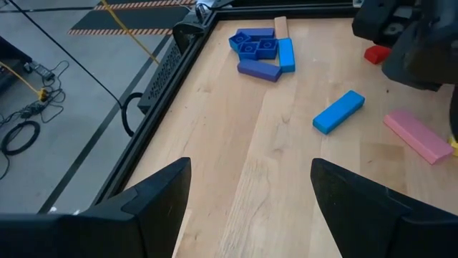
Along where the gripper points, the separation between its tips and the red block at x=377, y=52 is 287 mm.
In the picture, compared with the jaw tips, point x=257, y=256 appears lower.
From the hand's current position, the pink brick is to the right.
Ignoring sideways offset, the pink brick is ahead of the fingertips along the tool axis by 144 mm.
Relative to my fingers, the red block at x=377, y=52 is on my right.
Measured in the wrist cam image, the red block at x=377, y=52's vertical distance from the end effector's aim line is 48 mm up.
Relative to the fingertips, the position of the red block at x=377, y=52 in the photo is higher.
